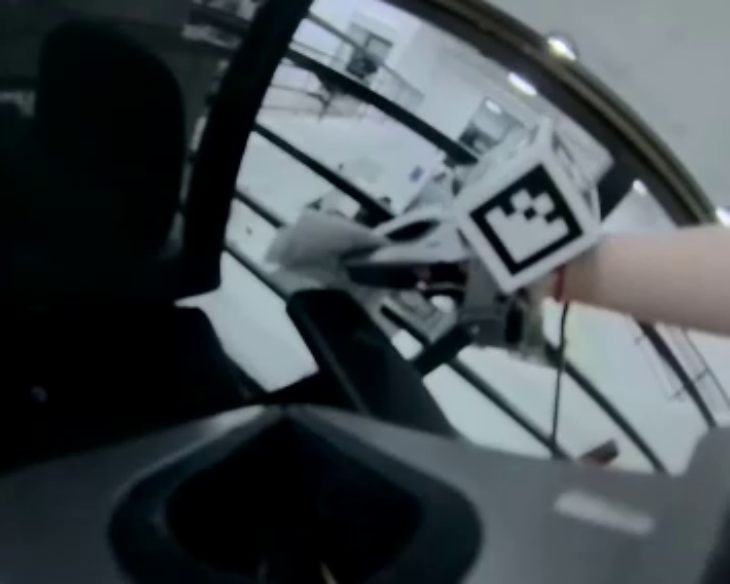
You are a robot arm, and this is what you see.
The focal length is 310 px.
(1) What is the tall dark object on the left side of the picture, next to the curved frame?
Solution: A black chair back
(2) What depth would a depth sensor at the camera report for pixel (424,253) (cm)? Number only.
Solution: 23.2
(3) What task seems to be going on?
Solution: Someone operating a hand-held gripper near a chair
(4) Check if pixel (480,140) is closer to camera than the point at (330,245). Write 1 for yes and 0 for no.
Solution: 0
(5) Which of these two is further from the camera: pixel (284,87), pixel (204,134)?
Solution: pixel (284,87)
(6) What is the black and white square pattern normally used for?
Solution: Tracking position with a camera
